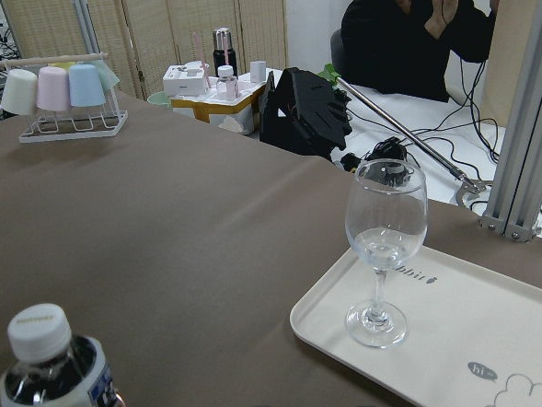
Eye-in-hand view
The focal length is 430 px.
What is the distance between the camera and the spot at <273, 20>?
Around 2.485 meters

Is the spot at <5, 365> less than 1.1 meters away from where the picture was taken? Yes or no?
Yes

